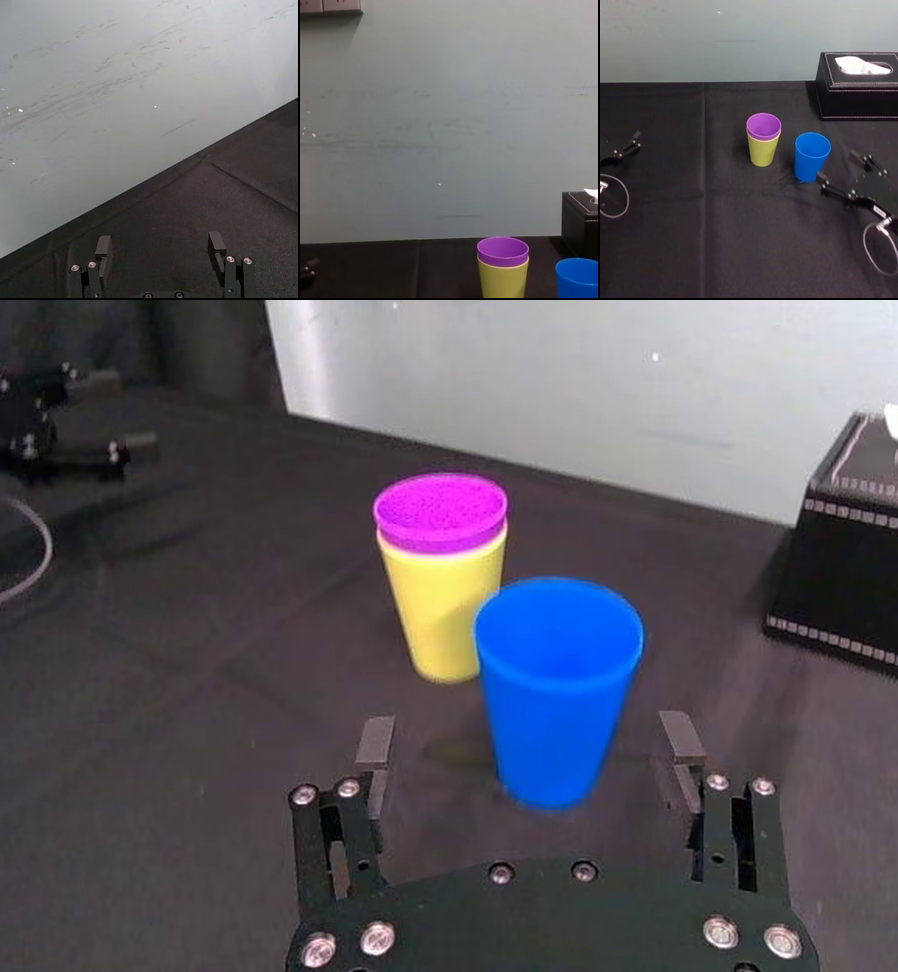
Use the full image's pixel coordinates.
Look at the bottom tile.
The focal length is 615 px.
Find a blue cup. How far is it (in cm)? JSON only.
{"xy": [558, 687], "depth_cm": 20.5}
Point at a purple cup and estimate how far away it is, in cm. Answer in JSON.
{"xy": [440, 512], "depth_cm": 31.6}
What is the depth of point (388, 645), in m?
0.355
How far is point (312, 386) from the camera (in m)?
1.069
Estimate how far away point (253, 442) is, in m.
0.637
